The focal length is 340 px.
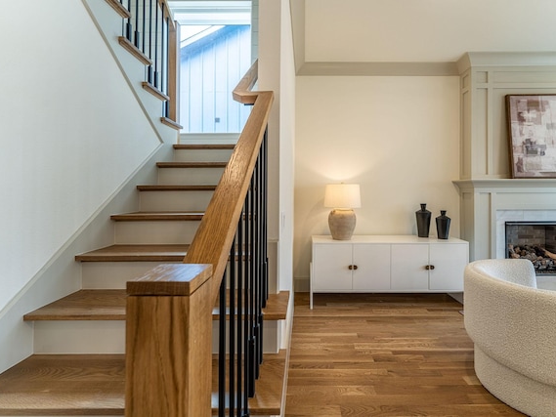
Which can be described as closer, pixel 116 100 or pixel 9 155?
pixel 9 155

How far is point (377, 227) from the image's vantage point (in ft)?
12.8

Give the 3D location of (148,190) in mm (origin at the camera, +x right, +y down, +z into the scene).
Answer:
(-899, -121, 2388)

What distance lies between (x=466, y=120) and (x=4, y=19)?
3962 mm

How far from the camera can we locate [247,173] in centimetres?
99

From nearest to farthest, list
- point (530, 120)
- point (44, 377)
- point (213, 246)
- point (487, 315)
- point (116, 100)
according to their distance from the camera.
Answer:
point (213, 246)
point (44, 377)
point (487, 315)
point (116, 100)
point (530, 120)

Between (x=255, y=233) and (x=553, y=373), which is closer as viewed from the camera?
(x=255, y=233)

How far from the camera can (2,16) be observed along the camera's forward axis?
1.35m

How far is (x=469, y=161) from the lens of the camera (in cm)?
365

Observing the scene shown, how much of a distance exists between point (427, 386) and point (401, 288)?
149 cm

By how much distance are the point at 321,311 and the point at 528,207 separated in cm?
243

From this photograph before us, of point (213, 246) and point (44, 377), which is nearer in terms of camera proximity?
point (213, 246)

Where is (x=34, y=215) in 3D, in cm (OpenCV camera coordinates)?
(-105, 3, 150)

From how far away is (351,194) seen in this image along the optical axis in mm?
3444

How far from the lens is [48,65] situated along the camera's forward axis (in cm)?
160

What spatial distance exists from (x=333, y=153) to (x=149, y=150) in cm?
210

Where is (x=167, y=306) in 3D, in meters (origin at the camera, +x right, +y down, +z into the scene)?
(-0.16, 0.14, 0.50)

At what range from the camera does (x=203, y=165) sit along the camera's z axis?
8.42 feet

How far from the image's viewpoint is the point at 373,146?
3917 mm

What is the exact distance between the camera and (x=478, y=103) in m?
3.62

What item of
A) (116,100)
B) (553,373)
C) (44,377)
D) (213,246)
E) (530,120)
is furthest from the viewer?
(530,120)

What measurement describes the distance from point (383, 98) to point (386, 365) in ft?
9.53

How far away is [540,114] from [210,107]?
3.72 metres
